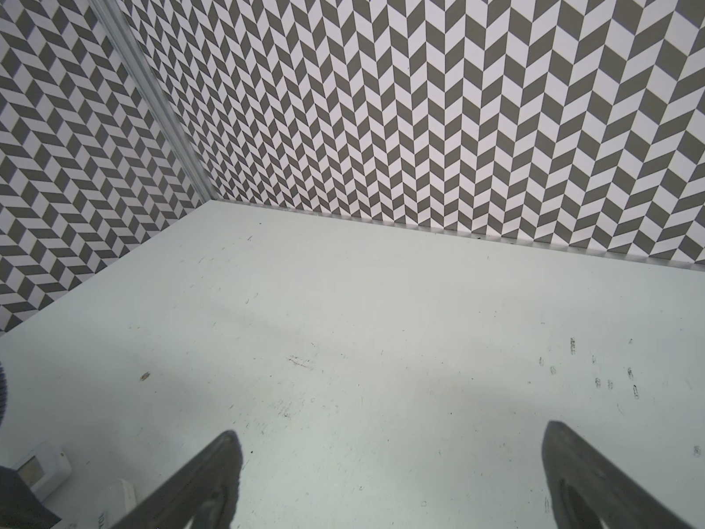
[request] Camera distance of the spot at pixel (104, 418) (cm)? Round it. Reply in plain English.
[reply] The spot at pixel (104, 418) lies at roughly 36 cm from the camera.
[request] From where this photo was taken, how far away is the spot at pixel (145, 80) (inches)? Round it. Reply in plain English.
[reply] The spot at pixel (145, 80) is at a depth of 27 in.
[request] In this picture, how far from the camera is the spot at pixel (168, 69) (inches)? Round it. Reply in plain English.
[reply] The distance between the lens and the spot at pixel (168, 69) is 25 in.
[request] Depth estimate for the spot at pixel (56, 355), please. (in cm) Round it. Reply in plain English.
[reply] The distance between the lens and the spot at pixel (56, 355) is 47 cm.
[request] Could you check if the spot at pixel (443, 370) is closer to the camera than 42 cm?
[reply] Yes.
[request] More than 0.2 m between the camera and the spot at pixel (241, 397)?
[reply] Yes.
